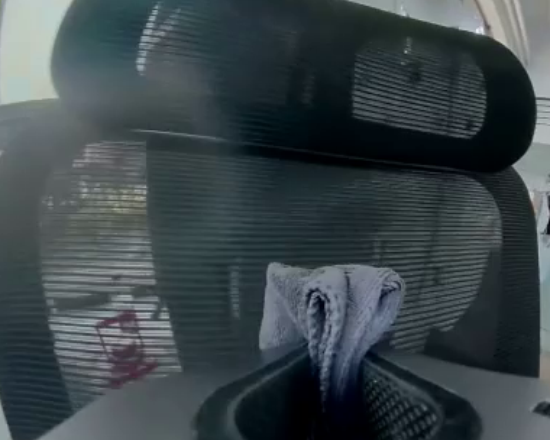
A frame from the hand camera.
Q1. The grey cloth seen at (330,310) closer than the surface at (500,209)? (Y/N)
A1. Y.

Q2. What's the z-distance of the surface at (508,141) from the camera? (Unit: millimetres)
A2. Roughly 140 millimetres.

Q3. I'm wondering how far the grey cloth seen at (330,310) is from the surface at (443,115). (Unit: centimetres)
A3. Roughly 19.1 centimetres.

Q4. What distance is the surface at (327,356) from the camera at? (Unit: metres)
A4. Roughly 0.076 metres.

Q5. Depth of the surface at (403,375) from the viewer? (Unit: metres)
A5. Roughly 0.057 metres.

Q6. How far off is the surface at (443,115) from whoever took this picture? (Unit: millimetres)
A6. Roughly 148 millimetres.

